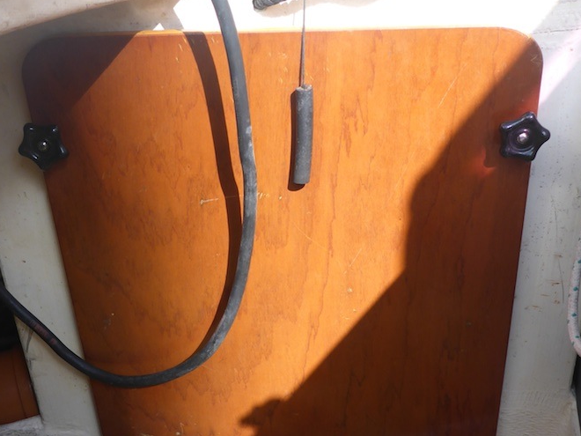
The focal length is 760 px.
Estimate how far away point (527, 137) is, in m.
0.679
